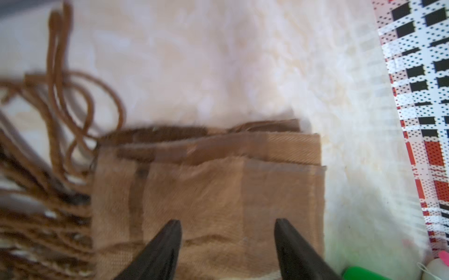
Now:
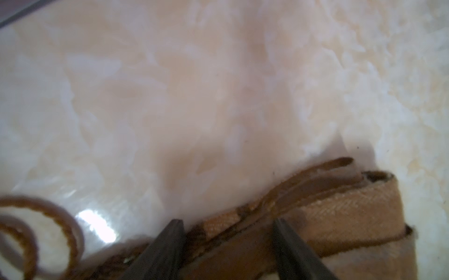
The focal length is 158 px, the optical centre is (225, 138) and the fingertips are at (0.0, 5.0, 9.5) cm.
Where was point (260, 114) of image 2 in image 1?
[223, 89]
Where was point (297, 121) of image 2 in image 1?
[247, 98]
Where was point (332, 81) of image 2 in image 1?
[271, 75]
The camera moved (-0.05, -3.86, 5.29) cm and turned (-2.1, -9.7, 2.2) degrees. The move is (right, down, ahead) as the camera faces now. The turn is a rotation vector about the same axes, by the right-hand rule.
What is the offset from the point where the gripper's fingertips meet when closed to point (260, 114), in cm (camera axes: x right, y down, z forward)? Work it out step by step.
In image 1: (223, 89)
Lens distortion: small, but non-square pixels can throw off triangulation
Depth by eye ≈ 10.9 cm
Right of the camera = (x - centre x) · depth / focal length = (260 - 225) · 10.9 / 158 = 2.4 cm
Down from the camera = (y - centre y) · depth / focal length = (114 - 138) · 10.9 / 158 = -1.7 cm
From the fingertips = (right, down, depth) - fingertips = (2.4, -1.7, 10.9) - (0.0, 5.0, 9.5) = (2.4, -6.7, 1.4) cm
If I closed now, would that point be between the fingertips? no
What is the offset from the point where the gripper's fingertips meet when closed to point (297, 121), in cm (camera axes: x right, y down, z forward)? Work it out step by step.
In image 1: (247, 98)
Lens distortion: small
Without the rotation = (247, 98) rotated by (2.1, 9.7, -2.2) degrees = (274, 89)
Disparity in y = 89 - 121 = -32 px
Pixels from centre = 89 - 138 = -49 px
Depth = (focal length · move down - pixels from centre · move ahead) / disparity = (158 · (-3.86) - (-49) · 5.29) / (-32) = (-609.88 - (-259.21)) / (-32) = -350.67 / (-32) = 11.0 cm
Right of the camera = (x - centre x) · depth / focal length = (297 - 225) · 11.0 / 158 = 5.0 cm
Down from the camera = (y - centre y) · depth / focal length = (121 - 138) · 11.0 / 158 = -1.2 cm
From the fingertips = (right, down, depth) - fingertips = (5.0, -1.2, 11.0) - (0.0, 5.0, 9.5) = (5.0, -6.2, 1.5) cm
If I closed now, would that point be between the fingertips? no
